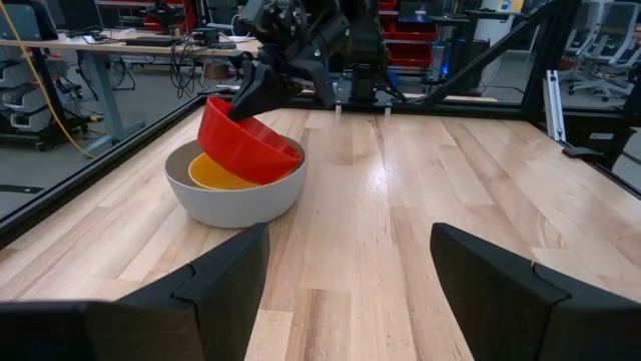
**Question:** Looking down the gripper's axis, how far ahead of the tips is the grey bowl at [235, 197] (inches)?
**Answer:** 7.6 in

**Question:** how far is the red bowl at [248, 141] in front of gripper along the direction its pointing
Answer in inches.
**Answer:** 8.6 in

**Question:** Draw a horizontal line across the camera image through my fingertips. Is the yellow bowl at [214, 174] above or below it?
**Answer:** above

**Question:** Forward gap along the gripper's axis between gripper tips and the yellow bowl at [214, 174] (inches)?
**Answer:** 9.9 in

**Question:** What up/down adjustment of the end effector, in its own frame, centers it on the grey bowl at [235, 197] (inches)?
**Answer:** 2.5 in down

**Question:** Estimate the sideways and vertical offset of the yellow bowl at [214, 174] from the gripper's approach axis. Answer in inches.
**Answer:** 5.3 in left, 2.4 in down

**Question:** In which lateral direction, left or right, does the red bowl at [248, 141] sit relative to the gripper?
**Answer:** left

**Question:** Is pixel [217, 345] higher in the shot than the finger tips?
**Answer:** no

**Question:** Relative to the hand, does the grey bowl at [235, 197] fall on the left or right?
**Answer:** left

